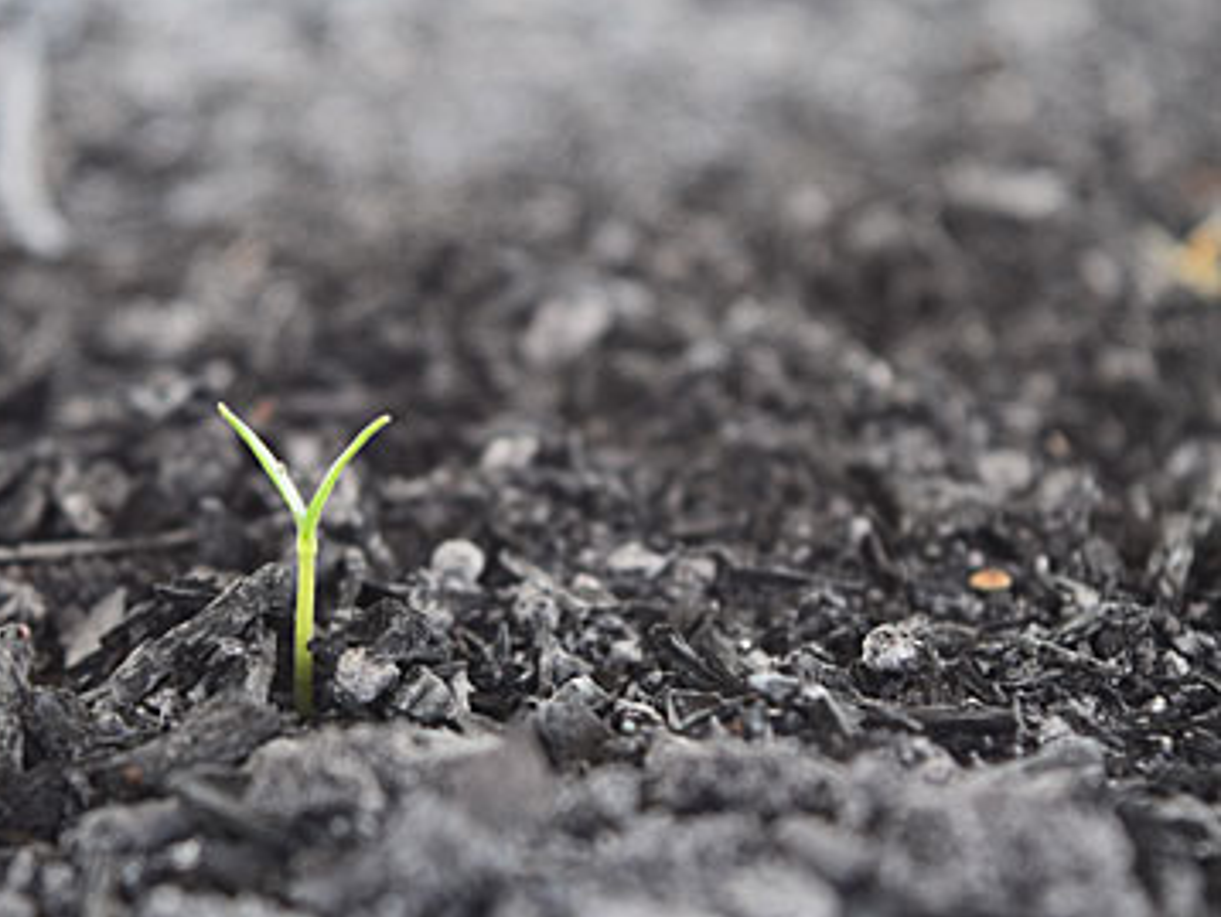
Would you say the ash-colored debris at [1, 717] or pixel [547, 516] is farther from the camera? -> Pixel [547, 516].
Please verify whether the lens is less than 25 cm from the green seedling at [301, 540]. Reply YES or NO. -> YES.
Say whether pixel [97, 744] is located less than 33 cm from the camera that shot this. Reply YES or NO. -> YES.
